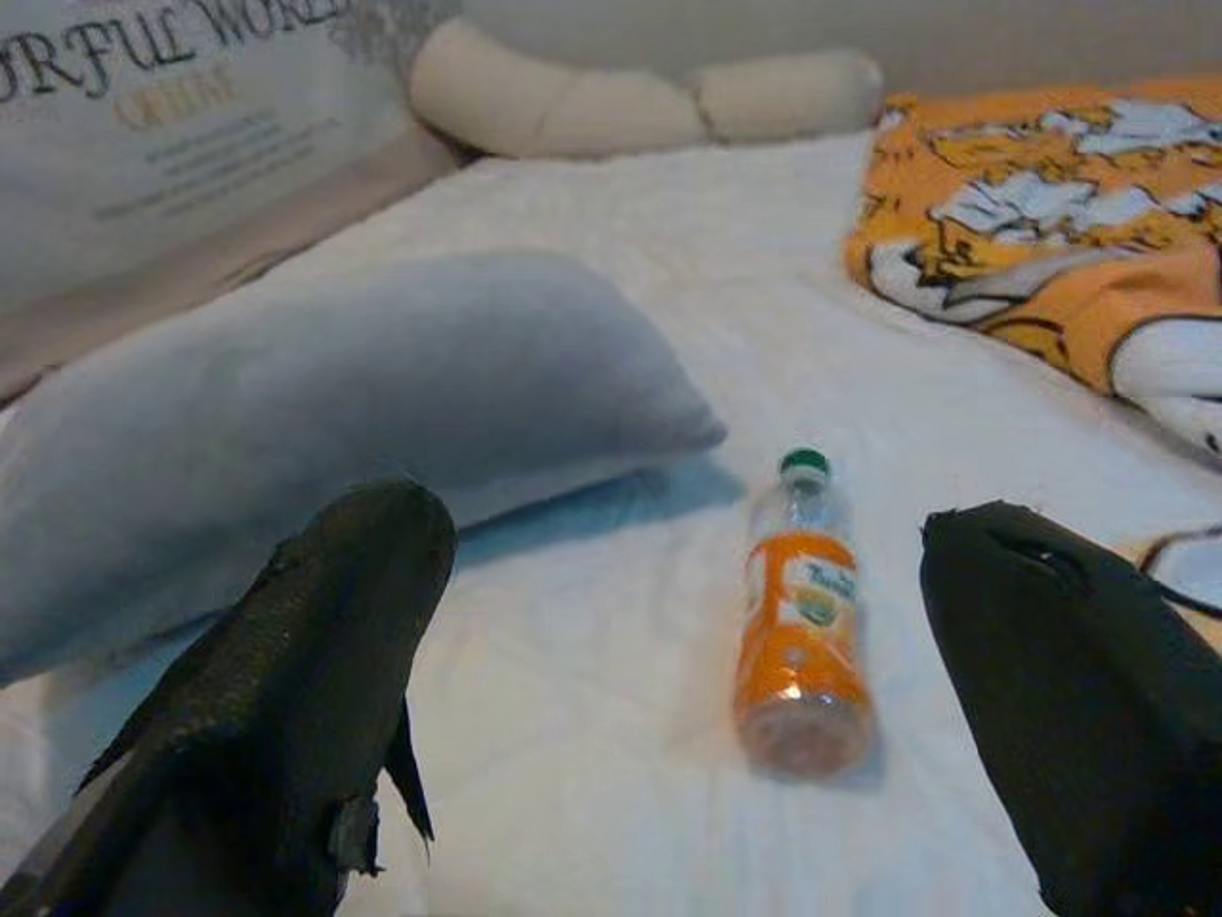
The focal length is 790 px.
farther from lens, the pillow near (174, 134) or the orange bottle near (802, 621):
pillow
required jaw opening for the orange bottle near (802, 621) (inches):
2
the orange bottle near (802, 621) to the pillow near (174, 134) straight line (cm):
97
